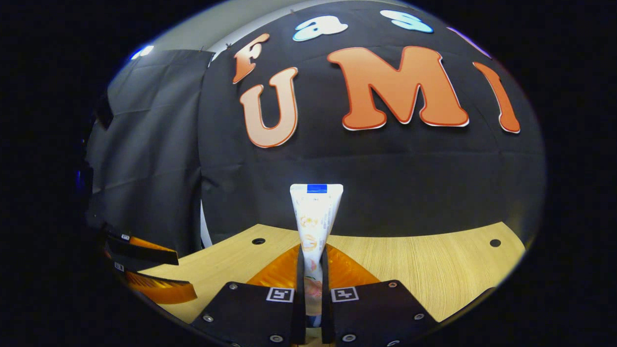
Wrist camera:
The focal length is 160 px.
Seen from the camera, pixel [347, 193] lies at a depth of 0.513 metres.
Measured in 3D, the distance from pixel [373, 217] to pixel [240, 217] is 0.641 metres.
From the lens, pixel [303, 157] is about 0.546 metres away.
The depth of pixel [257, 279] is 0.076 metres.
The distance from the camera to pixel [240, 217] is 0.763 metres.
Checking pixel [400, 264] against pixel [262, 78], the farther from the camera turns out to be pixel [262, 78].
Measured from the camera, pixel [373, 217] is 0.492 metres away.
